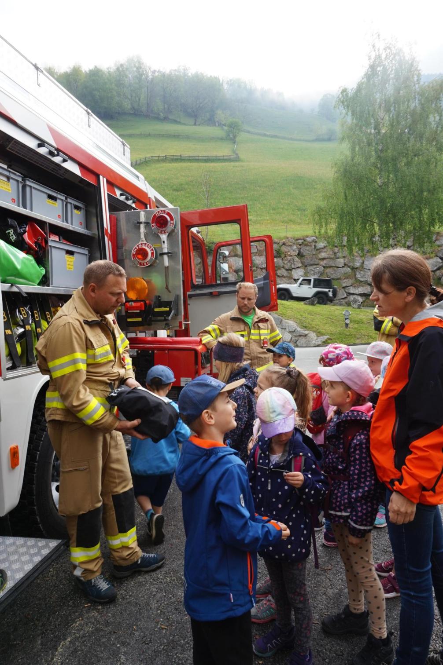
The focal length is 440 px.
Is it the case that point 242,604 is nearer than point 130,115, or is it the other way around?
point 242,604

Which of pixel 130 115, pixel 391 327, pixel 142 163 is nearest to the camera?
pixel 391 327

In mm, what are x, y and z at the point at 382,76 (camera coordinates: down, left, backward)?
(-11117, -6988, -19000)

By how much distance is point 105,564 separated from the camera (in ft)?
9.67

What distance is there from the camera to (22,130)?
2912mm

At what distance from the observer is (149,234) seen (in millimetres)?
4664

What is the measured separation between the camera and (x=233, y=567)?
1.62 m

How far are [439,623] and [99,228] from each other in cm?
378

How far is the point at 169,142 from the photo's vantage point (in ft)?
217

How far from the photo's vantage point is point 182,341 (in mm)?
4578

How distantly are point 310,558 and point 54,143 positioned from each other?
11.5 ft

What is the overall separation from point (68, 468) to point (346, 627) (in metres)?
1.69

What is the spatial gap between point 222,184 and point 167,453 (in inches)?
1827

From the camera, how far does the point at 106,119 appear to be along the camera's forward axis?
74438 mm

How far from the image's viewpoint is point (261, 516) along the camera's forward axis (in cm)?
201

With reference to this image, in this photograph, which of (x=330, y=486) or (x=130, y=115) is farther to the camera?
(x=130, y=115)

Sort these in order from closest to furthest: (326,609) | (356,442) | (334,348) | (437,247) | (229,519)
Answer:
(229,519) → (356,442) → (326,609) → (334,348) → (437,247)

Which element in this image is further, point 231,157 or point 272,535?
point 231,157

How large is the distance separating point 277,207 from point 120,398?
39.5 m

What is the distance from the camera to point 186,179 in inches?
1820

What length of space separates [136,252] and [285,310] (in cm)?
1453

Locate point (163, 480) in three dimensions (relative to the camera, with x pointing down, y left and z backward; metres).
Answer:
(1.13, 0.44, -3.33)

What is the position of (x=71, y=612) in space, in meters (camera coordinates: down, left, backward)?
(1.57, 0.84, -2.45)
